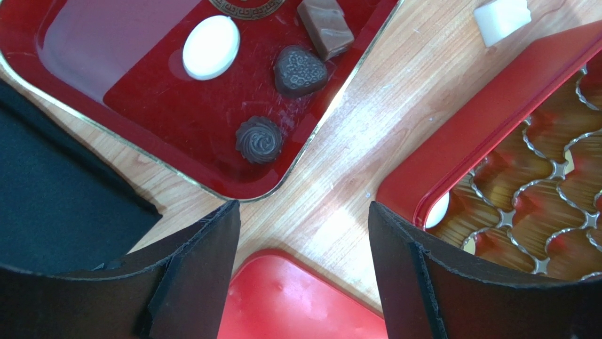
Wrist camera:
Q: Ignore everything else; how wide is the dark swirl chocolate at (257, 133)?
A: 0.027 m
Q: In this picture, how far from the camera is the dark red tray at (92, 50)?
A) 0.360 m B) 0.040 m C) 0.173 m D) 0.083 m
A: C) 0.173 m
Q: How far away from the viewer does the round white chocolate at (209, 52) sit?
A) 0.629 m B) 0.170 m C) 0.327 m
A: B) 0.170 m
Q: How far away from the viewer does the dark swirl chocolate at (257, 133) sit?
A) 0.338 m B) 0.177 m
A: B) 0.177 m
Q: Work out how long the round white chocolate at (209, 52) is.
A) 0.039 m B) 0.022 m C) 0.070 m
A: A) 0.039 m
